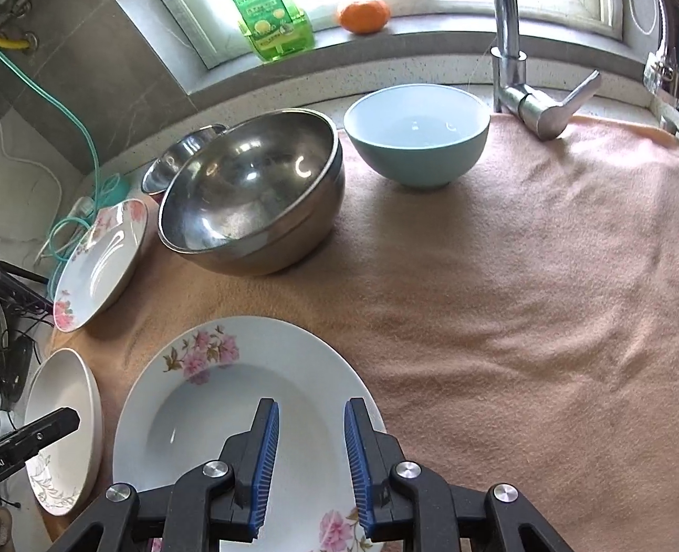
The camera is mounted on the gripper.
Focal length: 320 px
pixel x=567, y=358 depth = 158 mm
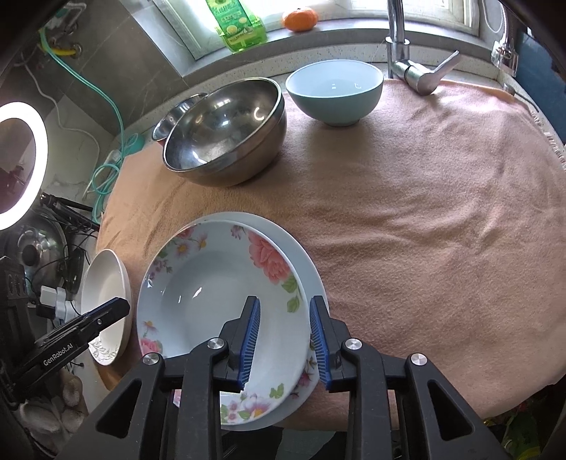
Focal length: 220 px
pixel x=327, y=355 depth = 75 mm
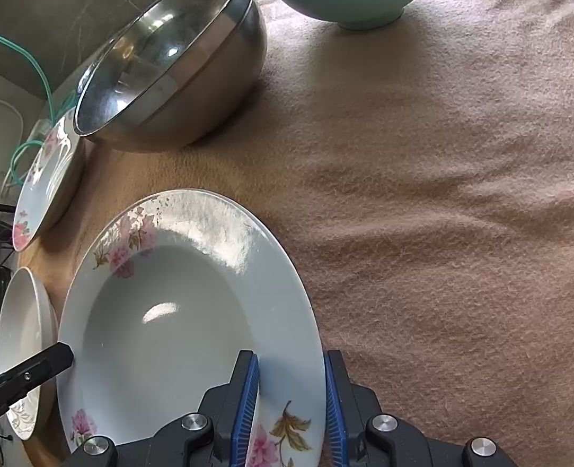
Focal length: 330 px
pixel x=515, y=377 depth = 92 mm
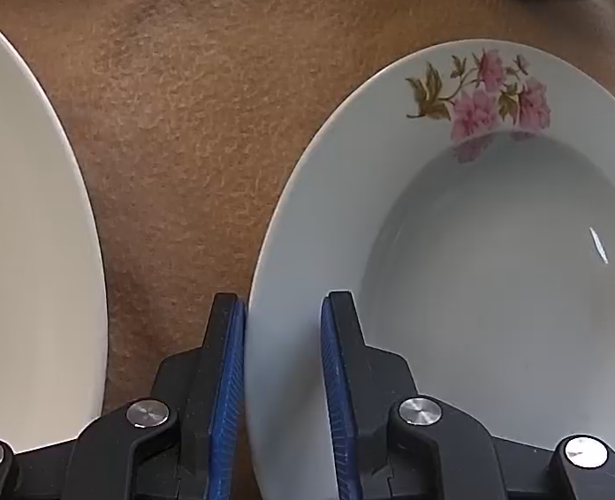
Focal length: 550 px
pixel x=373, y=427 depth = 82 mm
